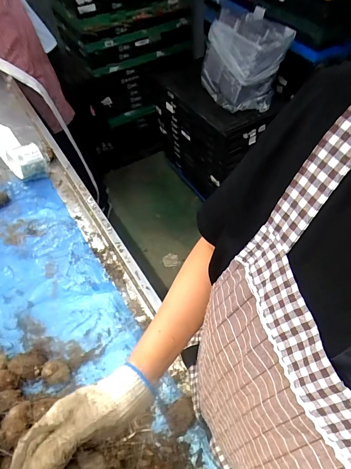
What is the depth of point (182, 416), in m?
0.485
